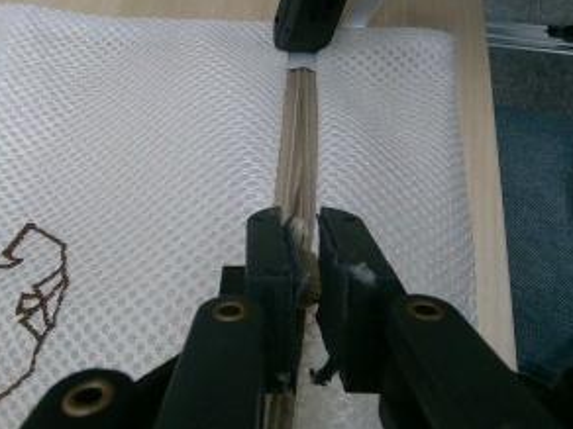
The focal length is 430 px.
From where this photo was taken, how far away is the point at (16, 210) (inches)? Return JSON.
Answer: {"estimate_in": 6.4}
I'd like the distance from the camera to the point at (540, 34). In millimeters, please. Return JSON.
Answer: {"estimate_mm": 1070}
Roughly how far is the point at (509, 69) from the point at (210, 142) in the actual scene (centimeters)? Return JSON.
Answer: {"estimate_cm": 107.1}
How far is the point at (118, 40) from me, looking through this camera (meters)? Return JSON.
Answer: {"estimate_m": 0.204}
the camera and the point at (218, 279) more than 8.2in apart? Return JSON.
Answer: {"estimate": false}
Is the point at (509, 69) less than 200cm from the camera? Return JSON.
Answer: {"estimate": true}
